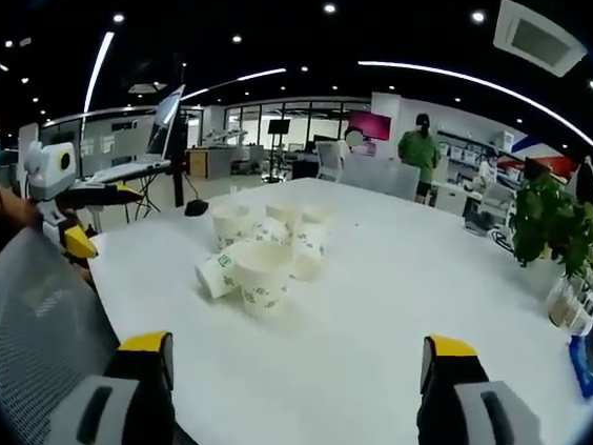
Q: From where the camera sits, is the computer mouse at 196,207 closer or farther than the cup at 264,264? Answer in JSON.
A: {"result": "farther"}
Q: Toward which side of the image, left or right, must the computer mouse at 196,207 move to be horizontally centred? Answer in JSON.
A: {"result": "right"}
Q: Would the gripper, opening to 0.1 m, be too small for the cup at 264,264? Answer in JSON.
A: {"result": false}
